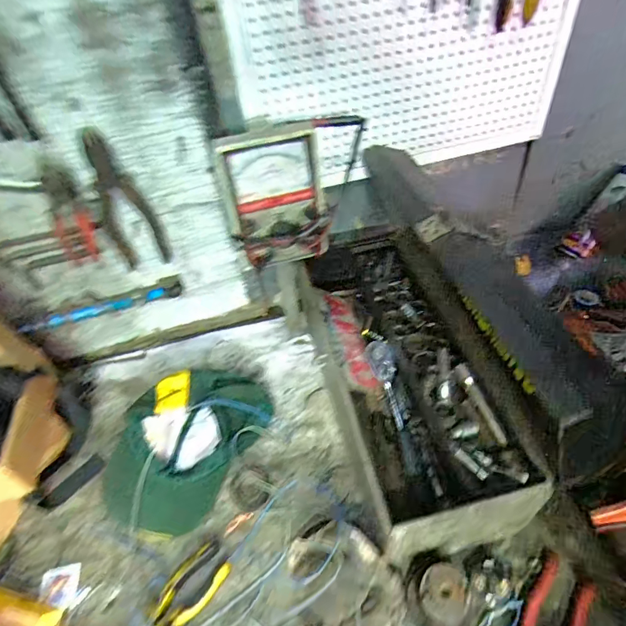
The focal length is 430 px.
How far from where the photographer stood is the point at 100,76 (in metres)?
0.515

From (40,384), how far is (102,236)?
0.805 feet

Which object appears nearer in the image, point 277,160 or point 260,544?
point 277,160

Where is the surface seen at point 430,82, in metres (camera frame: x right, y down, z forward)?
(0.172, -0.336, 0.622)

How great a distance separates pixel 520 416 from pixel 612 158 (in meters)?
0.706

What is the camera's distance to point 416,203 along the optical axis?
0.753 m

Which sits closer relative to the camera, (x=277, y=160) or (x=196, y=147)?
(x=277, y=160)

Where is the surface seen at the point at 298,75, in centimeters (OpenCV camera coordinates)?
(-2.0, -32.2, 57.6)

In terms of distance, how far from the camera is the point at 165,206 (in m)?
0.642

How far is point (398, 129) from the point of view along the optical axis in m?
0.657

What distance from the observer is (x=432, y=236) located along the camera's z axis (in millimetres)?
488

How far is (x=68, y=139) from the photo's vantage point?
524mm

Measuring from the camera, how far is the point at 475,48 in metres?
0.612

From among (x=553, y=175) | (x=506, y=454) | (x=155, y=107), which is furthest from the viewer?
(x=553, y=175)

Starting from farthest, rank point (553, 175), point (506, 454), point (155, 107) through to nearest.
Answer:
1. point (553, 175)
2. point (155, 107)
3. point (506, 454)

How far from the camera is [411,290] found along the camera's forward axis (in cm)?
69.6

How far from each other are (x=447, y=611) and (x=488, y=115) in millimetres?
685

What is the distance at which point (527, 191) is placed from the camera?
2.936 ft

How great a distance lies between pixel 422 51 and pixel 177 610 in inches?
31.04

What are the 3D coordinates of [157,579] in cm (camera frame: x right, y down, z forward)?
(-19.8, 33.8, 54.0)

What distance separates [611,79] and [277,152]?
2.134ft

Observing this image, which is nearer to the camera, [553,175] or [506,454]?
[506,454]

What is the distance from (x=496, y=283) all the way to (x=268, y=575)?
2.283 ft
